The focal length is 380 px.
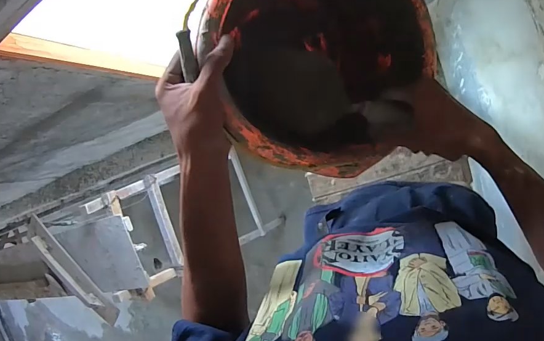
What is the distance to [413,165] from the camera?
780 millimetres

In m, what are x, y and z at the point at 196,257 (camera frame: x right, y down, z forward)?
(-0.081, 0.092, 0.391)

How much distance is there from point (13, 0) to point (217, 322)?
0.829 m

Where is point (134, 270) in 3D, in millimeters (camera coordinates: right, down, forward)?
(-549, 403, 1407)

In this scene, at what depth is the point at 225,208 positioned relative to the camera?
15.22 inches

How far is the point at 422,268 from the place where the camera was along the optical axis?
0.991 feet

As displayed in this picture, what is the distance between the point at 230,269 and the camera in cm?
40.6

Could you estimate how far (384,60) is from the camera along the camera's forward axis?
1.663 feet

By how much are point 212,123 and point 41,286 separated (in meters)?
1.688

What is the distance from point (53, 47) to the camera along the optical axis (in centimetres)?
104.5

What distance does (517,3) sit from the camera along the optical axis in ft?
2.655

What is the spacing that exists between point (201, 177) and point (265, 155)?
0.076 meters

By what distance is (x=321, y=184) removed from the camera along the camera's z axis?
0.835 meters

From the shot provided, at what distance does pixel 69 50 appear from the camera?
3.706 ft

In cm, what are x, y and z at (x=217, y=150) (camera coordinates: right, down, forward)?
(-5.2, -1.8, 36.3)
